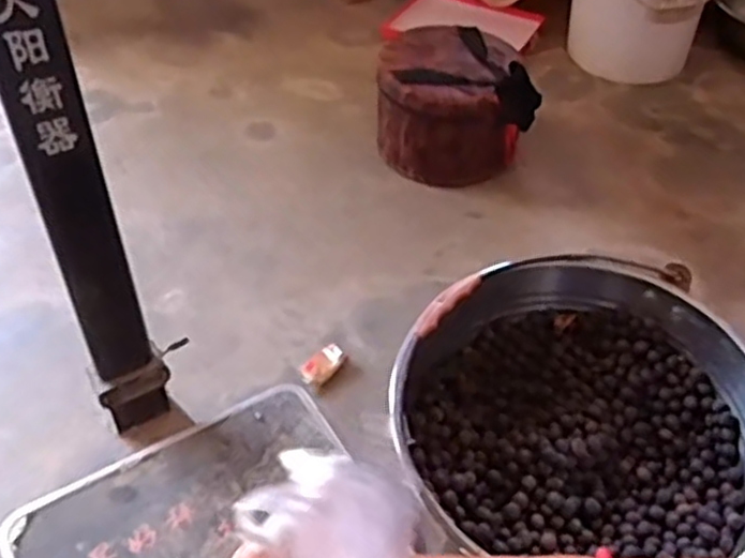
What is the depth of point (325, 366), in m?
1.008
